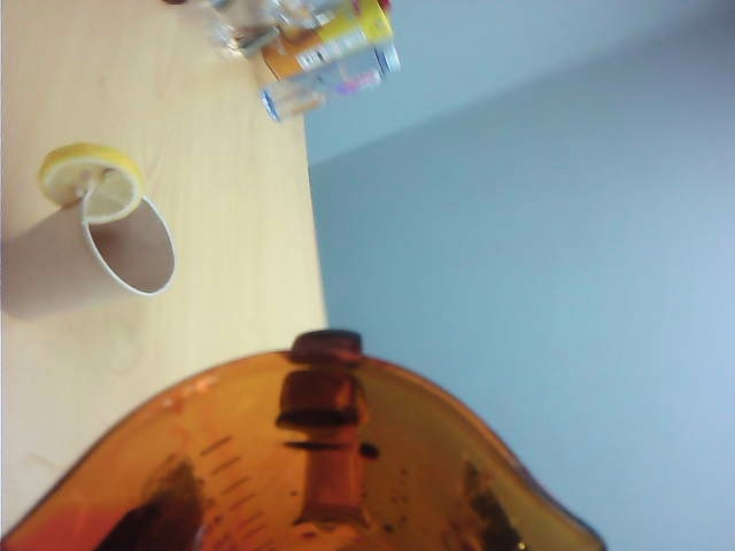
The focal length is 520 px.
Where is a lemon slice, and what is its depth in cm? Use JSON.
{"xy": [95, 171], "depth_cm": 30.1}
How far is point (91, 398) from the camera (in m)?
0.374
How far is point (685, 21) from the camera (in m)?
2.332
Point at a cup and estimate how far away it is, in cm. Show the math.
Location: (70, 263)
Edges: (73, 204), (93, 304)
Apparent size = √((93 - 73)² + (304 - 204)²) = 102 px
Actual size ≈ 6.3 cm
Depth = focal length · actual size / apparent size = 520 · 6.3 / 102 = 32.1 cm
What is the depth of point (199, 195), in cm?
59.9
